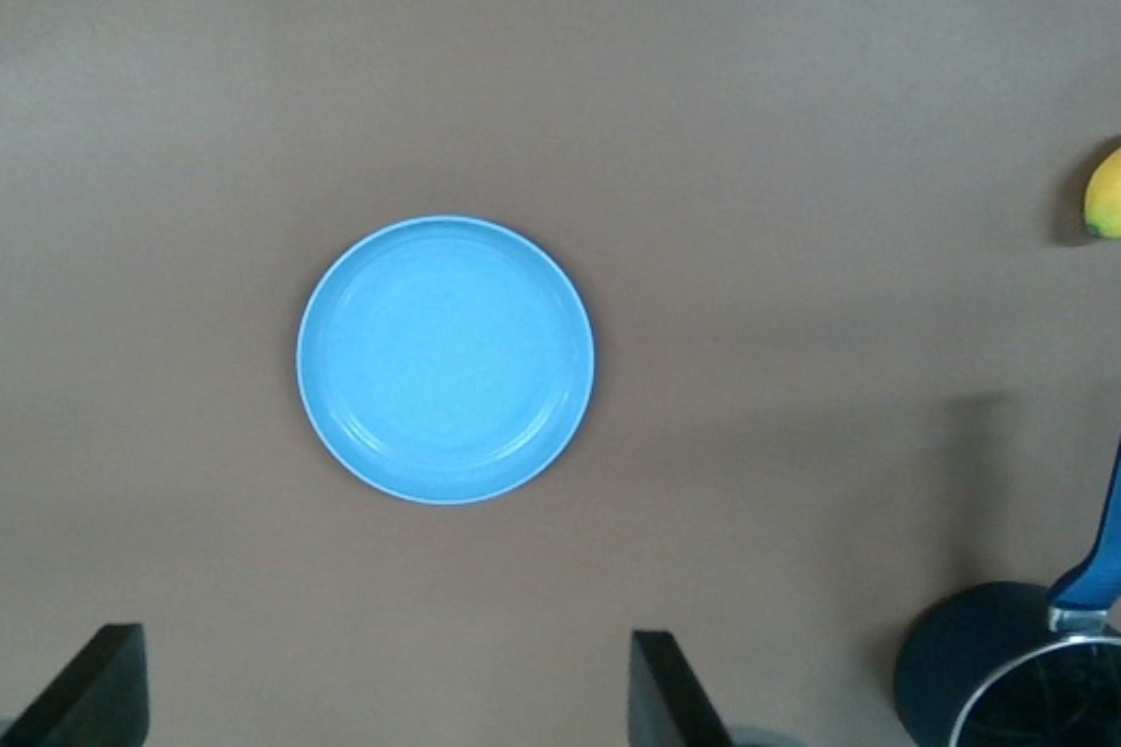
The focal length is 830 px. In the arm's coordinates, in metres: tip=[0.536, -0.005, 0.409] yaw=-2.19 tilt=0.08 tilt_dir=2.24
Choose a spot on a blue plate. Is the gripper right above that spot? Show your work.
Blue plate: pixel (447, 360)
Spot straight below the gripper: (441, 322)
Gap right in the image: about 0.004 m
Gap up in the image: about -0.028 m
Image right, in the arm's axes = (cos(yaw), sin(yaw)) = (cos(-2.19), sin(-2.19)) = (-0.580, -0.814)
Image up, in the arm's axes = (-sin(yaw), cos(yaw)) = (0.814, -0.580)
Move = gap right * image right + gap up * image up = 0.004 * (-0.580, -0.814) + (-0.028) * (0.814, -0.580) = (-0.025, 0.013) m
Goal = tip + move = (0.536, -0.005) + (-0.025, 0.013) = (0.511, 0.008) m
Length of the move = sqrt((-0.025)^2 + 0.013^2) = 0.028 m
Lined up (within 0.02 m)? 0.028 >= 0.02, so no
